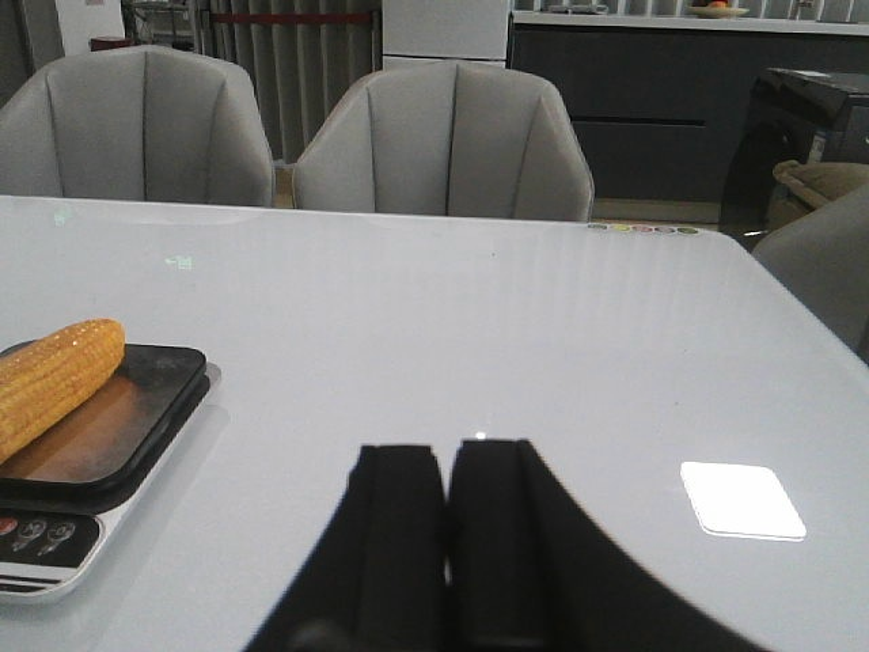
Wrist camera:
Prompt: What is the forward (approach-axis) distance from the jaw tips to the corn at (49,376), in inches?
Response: 9.0 in more.

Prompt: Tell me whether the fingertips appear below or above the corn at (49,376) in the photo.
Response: The fingertips appear below the corn at (49,376) in the photo.

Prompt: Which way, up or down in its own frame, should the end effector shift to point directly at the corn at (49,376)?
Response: It's down.

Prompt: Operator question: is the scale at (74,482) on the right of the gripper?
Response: nope

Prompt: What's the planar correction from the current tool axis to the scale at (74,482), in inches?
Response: Shift 7.1 in left and 5.0 in down.

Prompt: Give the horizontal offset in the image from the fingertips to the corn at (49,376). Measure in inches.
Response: About 8.2 in left.

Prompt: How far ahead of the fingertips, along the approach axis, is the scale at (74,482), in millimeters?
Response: That'd be 183 mm.

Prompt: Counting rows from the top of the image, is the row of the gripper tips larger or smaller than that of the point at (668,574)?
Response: The row number is smaller for the gripper tips.

